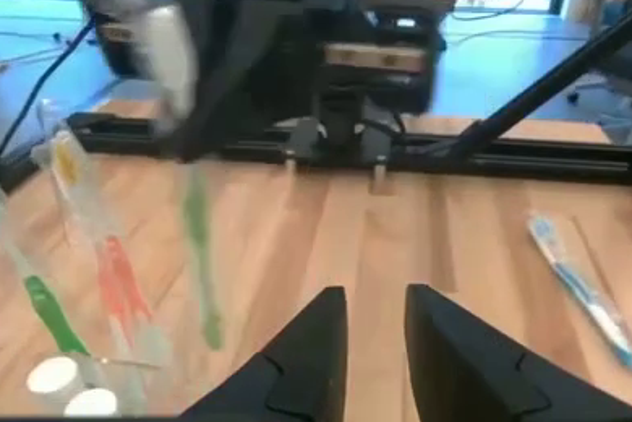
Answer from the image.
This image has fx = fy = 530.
left shift needed to align gripper with the toothbrush @ <543, 232>? Return a boolean.
Answer:
false
How far does the TCP still need to travel forward to reach the level of the toothbrush @ <543, 232> (mm)?
Answer:
approx. 375 mm
